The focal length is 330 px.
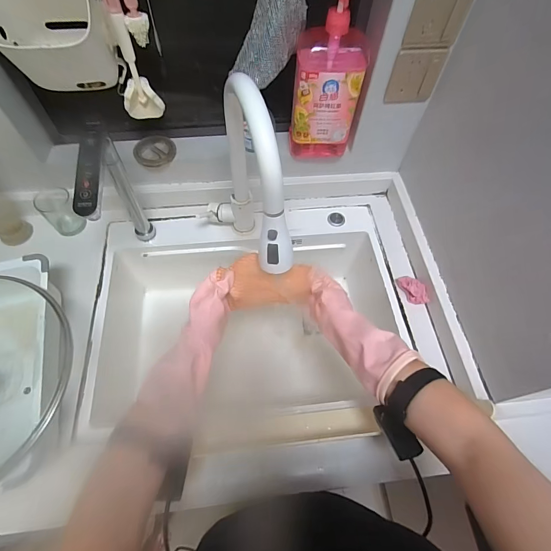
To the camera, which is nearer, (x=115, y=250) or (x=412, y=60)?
(x=412, y=60)

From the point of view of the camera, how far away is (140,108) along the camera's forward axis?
60.1cm

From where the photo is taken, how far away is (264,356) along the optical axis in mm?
793

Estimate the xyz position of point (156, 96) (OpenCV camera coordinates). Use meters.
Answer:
(-0.207, -0.311, 0.581)

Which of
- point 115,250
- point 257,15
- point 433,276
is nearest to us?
point 257,15

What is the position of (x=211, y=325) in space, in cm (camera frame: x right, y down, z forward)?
(-8.9, 7.0, 46.2)

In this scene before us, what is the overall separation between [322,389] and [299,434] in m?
0.249

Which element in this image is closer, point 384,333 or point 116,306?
point 384,333

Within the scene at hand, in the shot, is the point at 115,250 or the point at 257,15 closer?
the point at 257,15

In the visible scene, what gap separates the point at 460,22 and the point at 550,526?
0.621 metres

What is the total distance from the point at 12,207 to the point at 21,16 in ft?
1.135

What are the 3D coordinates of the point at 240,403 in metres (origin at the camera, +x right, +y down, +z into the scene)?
(-0.080, 0.295, 0.764)

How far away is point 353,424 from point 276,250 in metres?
0.313

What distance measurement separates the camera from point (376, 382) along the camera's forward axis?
16.84 inches

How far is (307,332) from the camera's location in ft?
2.702

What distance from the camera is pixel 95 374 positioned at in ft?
1.971

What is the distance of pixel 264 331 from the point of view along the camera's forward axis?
0.805 meters

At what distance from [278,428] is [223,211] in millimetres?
429

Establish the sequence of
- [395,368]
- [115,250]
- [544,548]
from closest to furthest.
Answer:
1. [544,548]
2. [395,368]
3. [115,250]

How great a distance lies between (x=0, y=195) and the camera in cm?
65.3

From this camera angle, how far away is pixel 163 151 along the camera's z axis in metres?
0.671

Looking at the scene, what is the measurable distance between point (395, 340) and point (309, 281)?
0.554ft

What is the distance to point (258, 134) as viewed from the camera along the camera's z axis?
1.230 ft
